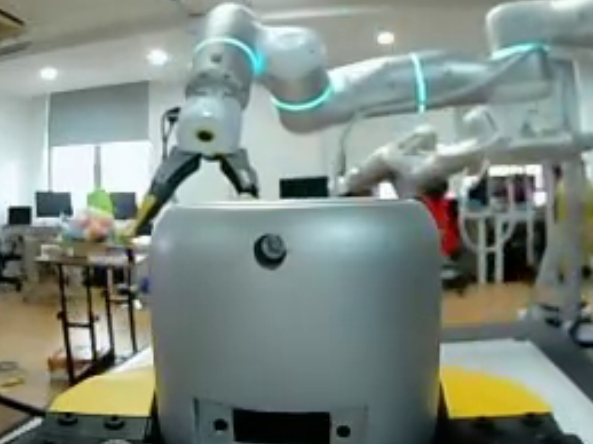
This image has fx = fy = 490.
[request] Work out which of the point at (468,220) and the point at (232,40) is closer to the camera. Reply in plain English.
[reply] Comparing the point at (468,220) and the point at (232,40), the smaller distance from the camera belongs to the point at (232,40).
[request] Depth of the point at (257,67) from the viewer in cm? Reply in plain English.
[reply] Measured from the camera, the point at (257,67) is 71 cm away.
[request] What's the camera depth reading for the point at (415,262) in cm? Reply in plain English.
[reply] The distance from the camera to the point at (415,262) is 9 cm.
[request] Where along the depth axis is the point at (78,298), counting from the camera in cm? Reply in plain English.
[reply] The z-distance from the camera to the point at (78,298) is 440 cm.
[request] The point at (468,220) and the point at (232,40): distance in cm? Reply in plain English.
[reply] Measured in 3D, the distance from the point at (468,220) to the point at (232,40) is 452 cm.
[request] Need depth of the point at (477,14) from the camera. (in cm) Reply in plain English.
[reply] The distance between the lens and the point at (477,14) is 390 cm.
[request] Depth reading at the point at (51,344) in cm? Reply in plain English.
[reply] The range from the camera to the point at (51,344) is 309 cm.
